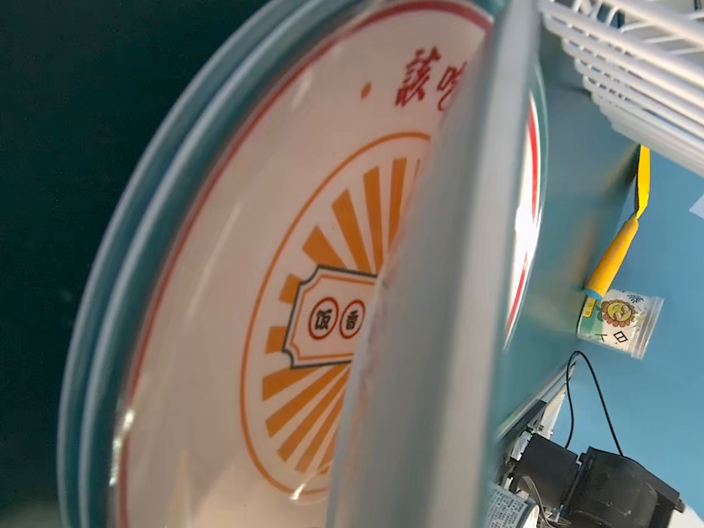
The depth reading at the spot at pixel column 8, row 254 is 7.1 centimetres.
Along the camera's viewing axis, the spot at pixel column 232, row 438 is 9.9 centimetres out.
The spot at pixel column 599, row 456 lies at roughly 41.4 centimetres from the camera.
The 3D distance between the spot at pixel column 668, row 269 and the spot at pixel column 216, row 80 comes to 76.1 centimetres.
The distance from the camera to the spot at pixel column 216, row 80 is 6.7 centimetres.
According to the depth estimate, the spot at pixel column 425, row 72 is 10.9 centimetres from the camera.
